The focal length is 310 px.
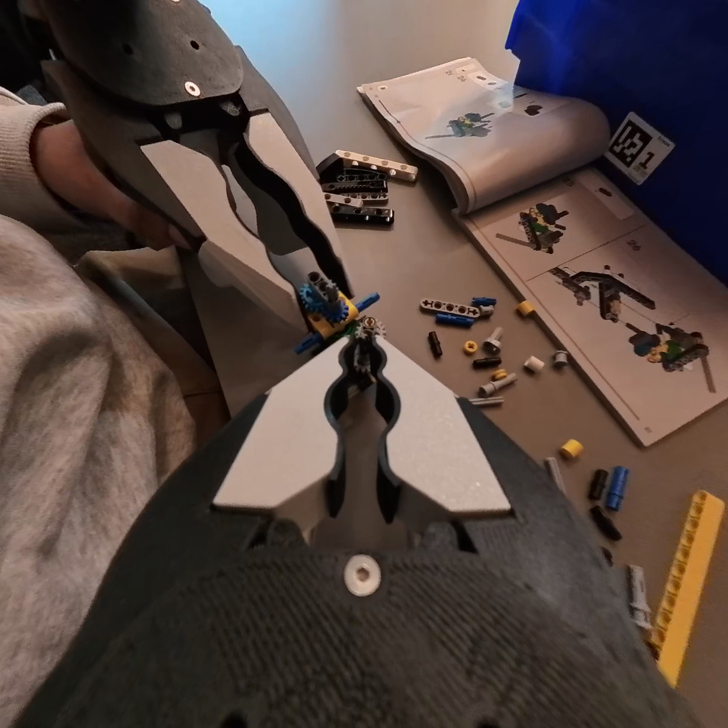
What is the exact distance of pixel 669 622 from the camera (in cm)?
13.7

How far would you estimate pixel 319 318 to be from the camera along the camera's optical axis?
0.540ft

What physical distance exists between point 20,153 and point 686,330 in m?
0.395

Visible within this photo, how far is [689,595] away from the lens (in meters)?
0.140

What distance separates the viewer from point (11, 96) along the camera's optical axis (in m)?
0.177

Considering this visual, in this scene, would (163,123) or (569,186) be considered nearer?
(163,123)

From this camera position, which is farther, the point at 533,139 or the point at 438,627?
the point at 533,139

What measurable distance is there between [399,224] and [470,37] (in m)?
0.270

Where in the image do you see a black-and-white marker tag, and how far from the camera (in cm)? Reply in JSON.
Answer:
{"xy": [640, 148], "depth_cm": 21.4}

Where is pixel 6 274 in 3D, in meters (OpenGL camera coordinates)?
(-0.157, 0.039, -0.134)

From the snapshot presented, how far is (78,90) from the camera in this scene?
0.113 meters

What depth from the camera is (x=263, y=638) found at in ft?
0.141

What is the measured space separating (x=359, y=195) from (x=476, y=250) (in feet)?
0.327

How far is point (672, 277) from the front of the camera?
209 mm

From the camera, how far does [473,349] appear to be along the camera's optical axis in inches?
7.50

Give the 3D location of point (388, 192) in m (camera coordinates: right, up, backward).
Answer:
(0.020, 0.138, -0.244)

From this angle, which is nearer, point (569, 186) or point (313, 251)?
point (313, 251)

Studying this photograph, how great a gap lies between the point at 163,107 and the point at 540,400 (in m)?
0.234
